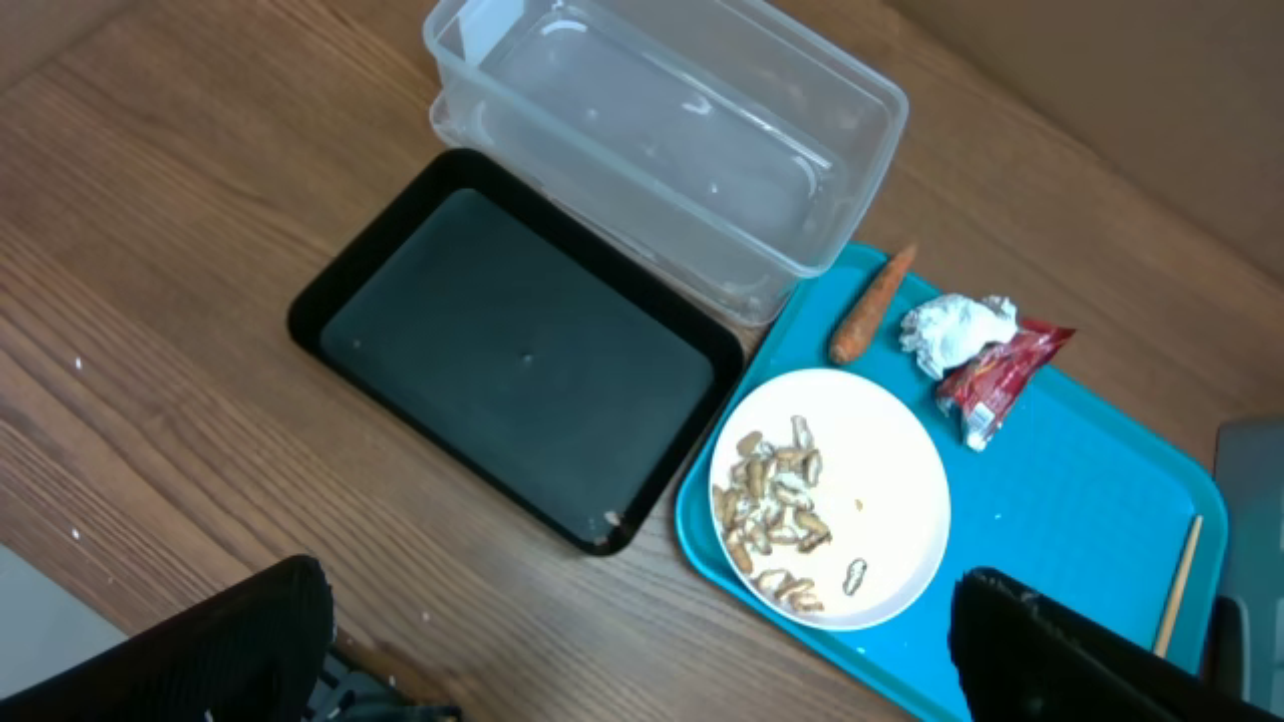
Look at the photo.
Camera distance of the red shiny snack wrapper at (984, 388)?
(A) 51 centimeters
(B) 75 centimeters
-> A
Tell me how long the white tissue at (951, 327) is, end to end.
(A) 9 centimeters
(B) 28 centimeters
(C) 16 centimeters
(D) 49 centimeters
-> A
Width across the white tissue at (951, 327), please.
(A) 7 centimeters
(B) 5 centimeters
-> B
Give me the direct distance from the orange carrot stick at (853, 337) to the white tissue at (951, 327).
(A) 8 centimeters
(B) 12 centimeters
-> A
